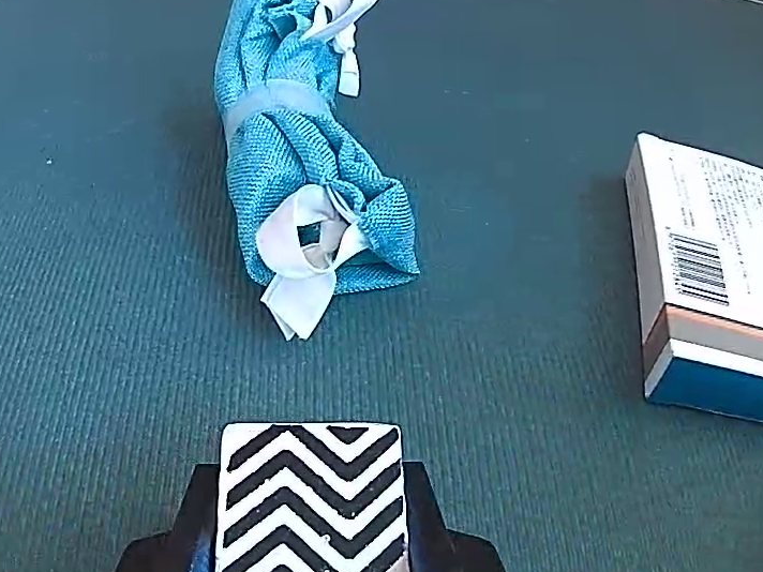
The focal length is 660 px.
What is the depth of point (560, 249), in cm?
19.8
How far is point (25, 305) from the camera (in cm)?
18.0
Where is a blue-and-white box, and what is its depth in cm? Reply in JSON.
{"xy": [736, 314], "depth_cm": 15.3}
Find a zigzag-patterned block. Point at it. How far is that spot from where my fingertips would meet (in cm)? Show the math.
Where the fingertips would meet: at (315, 483), depth ≈ 13.1 cm
Zigzag-patterned block: at (308, 497), depth ≈ 10.1 cm
Forward = object depth - fingertip depth = 10.1 - 13.1 = -3.0 cm
Right of the fingertips ≈ -0.1 cm
Down from the fingertips ≈ -0.5 cm
Distance = sqrt(forward^2 + right^2 + down^2) = sqrt((-3.0)^2 + (-0.1)^2 + (-0.5)^2) = 3.0 cm
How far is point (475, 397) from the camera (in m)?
0.161
